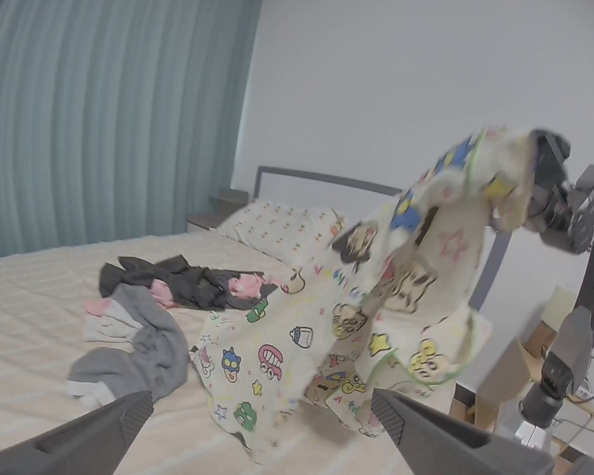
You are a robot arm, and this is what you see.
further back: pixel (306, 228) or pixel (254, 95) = pixel (254, 95)
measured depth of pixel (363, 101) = 114.8 cm
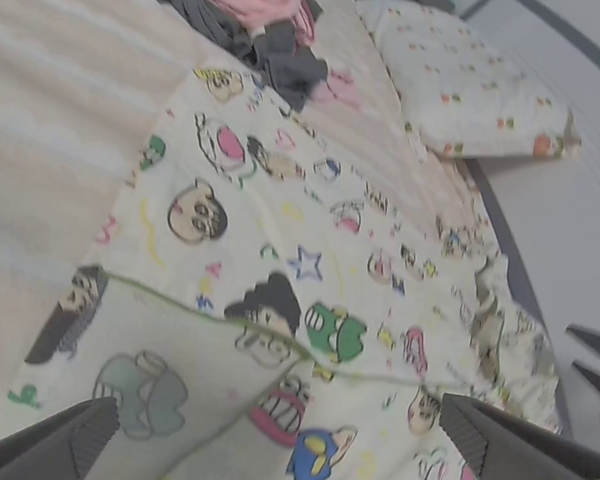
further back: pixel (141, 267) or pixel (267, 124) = pixel (267, 124)
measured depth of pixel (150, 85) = 23.6 cm
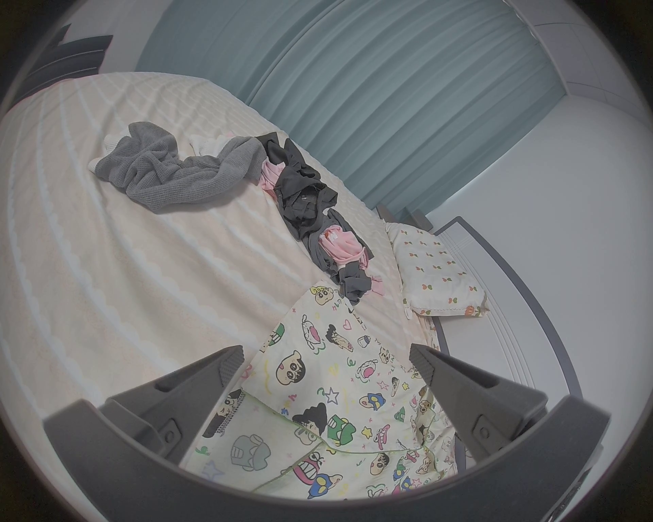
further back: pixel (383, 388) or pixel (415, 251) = pixel (415, 251)
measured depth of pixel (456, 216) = 105.1 cm
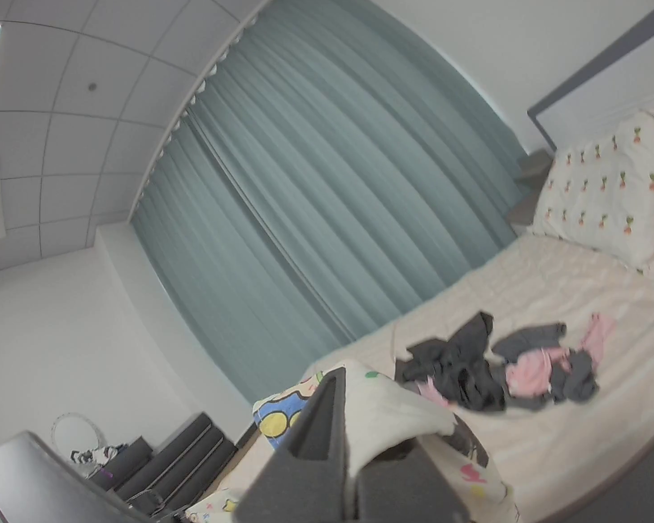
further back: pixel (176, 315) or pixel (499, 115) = pixel (176, 315)
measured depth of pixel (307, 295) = 172.3 cm
